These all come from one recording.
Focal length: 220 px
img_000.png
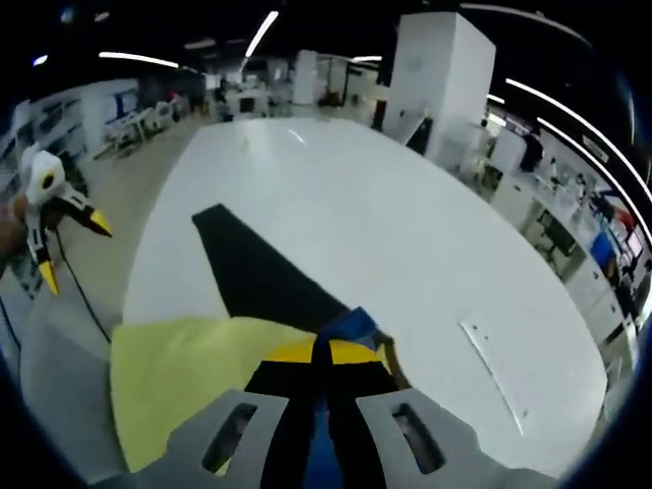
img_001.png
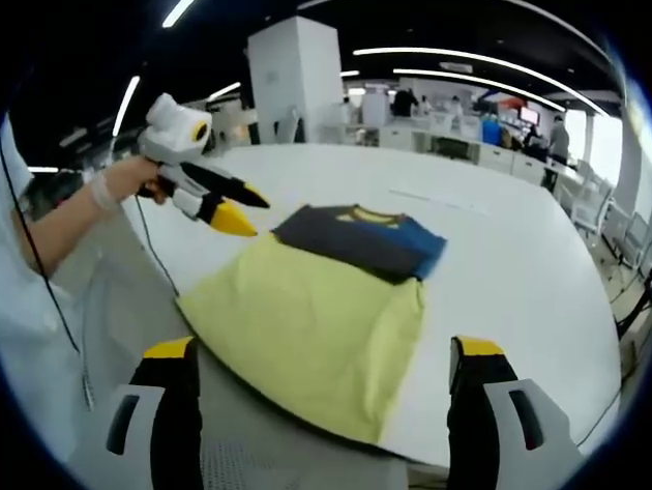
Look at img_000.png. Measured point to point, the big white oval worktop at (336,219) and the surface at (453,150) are 2.6 m apart.
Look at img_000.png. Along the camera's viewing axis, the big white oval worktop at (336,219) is 0.5 m out.
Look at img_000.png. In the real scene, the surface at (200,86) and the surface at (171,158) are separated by 3.0 m, point to point.
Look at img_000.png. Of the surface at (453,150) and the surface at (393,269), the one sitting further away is the surface at (453,150).
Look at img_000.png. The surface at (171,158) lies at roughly 2.5 m from the camera.
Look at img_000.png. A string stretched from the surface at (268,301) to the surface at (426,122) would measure 2.7 m.
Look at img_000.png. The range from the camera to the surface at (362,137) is 1.1 m.
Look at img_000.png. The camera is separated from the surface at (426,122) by 2.1 m.
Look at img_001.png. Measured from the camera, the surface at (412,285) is 0.3 m away.
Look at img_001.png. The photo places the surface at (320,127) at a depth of 2.8 m.
